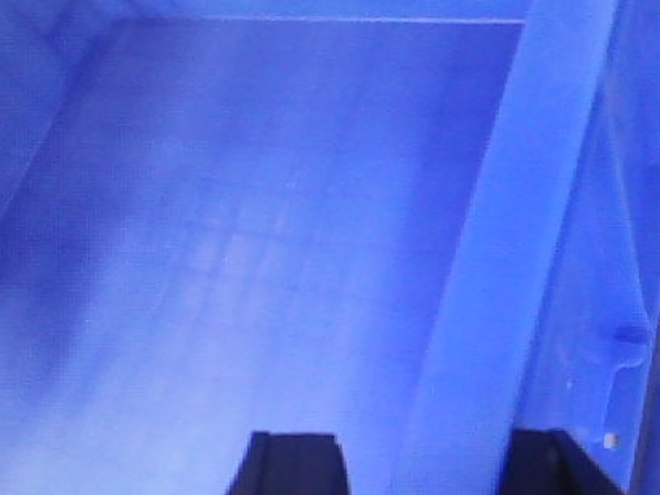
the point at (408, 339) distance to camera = 29.3 cm.
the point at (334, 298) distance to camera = 30.8 cm.
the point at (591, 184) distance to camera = 13.4 cm.
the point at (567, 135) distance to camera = 11.4 cm.
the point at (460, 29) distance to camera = 34.0 cm.
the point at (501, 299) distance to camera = 10.8 cm.
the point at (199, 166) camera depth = 36.6 cm.
